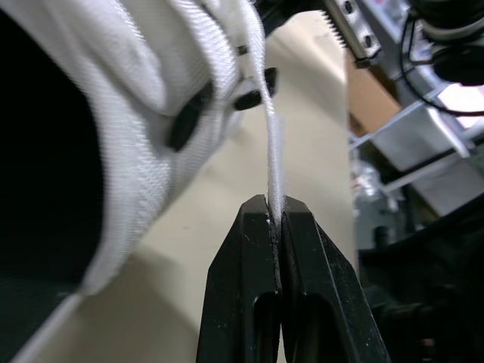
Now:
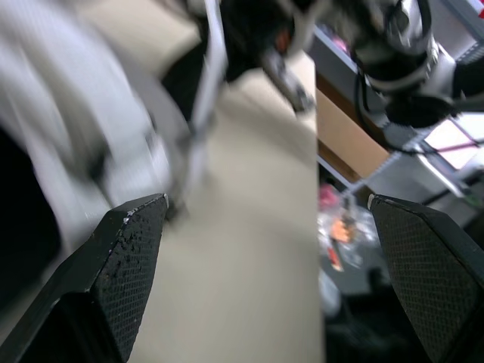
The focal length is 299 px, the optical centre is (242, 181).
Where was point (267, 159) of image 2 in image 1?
[298, 112]
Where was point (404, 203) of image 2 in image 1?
on the gripper
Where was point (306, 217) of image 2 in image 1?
[338, 178]
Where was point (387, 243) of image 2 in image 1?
on the gripper
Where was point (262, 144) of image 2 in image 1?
[292, 94]
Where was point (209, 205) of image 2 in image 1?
[244, 164]
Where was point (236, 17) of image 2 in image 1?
out of view
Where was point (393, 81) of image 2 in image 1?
[452, 29]
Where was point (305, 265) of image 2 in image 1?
[339, 232]
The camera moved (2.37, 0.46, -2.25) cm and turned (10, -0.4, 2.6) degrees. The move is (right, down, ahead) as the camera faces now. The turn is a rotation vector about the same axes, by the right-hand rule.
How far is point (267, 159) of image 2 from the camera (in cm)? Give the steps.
Same point in image 1: (298, 112)
Lens distortion: small
Without the rotation = (298, 112) rotated by (-10, 0.4, -2.6) degrees = (297, 163)
Disparity in x = 297 - 267 = 30 px
Pixels from centre = 297 - 242 = 55 px
Depth = (focal length · move right - pixels from centre · move ahead) / disparity = (299 · 2.37 - 55 · (-2.25)) / 30 = (708.63 - (-123.75)) / 30 = 832.38 / 30 = 27.7 cm
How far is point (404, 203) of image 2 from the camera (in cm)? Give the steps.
Same point in image 1: it moves with the camera, so can't triangulate
Depth ≈ 8.5 cm
